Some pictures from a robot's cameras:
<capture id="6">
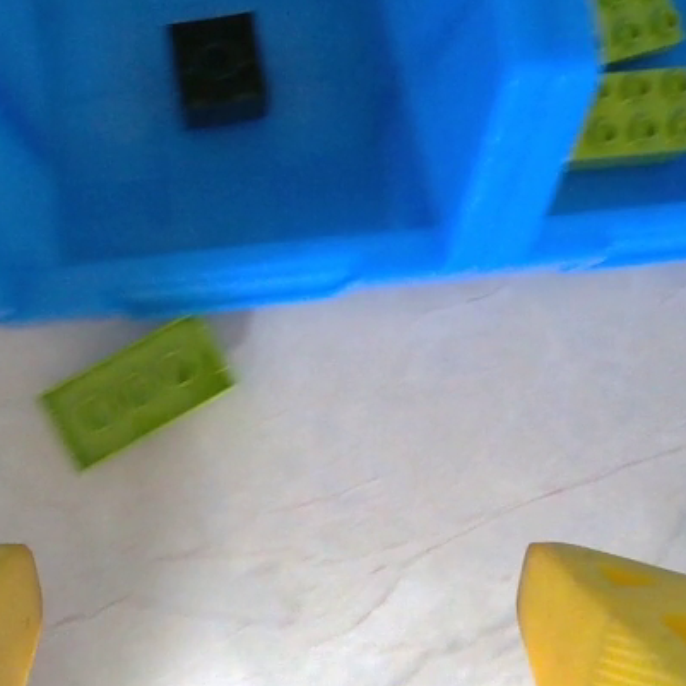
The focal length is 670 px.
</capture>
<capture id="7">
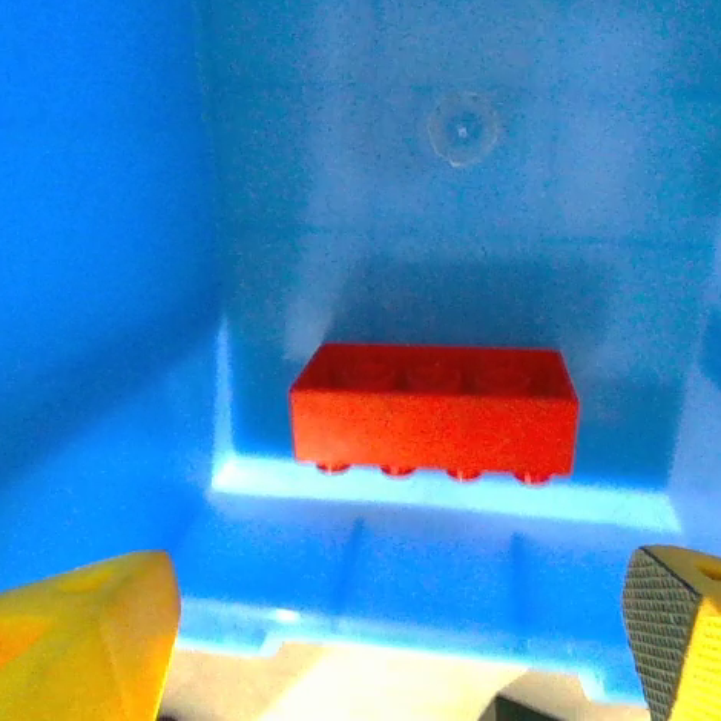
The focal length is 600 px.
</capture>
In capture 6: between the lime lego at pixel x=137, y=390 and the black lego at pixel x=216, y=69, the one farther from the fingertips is the black lego.
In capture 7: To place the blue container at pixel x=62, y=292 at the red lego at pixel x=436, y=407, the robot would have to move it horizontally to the right in the image.
